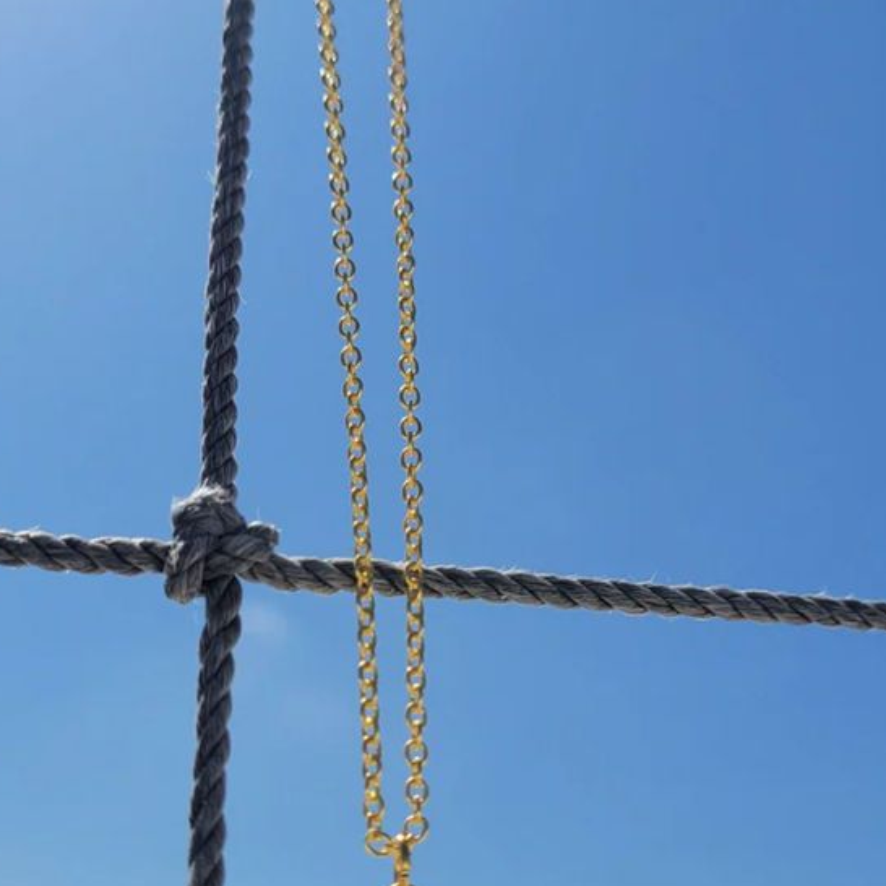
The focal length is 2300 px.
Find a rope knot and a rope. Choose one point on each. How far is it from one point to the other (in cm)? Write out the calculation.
Rope knot: at (211, 541), depth: about 24.5 cm
Rope: at (219, 461), depth: about 25.5 cm
Difference in the image plane: about 0.8 cm
Depth difference = 25.5 - 24.5 = 1.0 cm
Straight-line distance = sqrt(difference in the image plane^2 + depth difference^2) = sqrt(0.8^2 + 1.0^2) = 1.3 cm
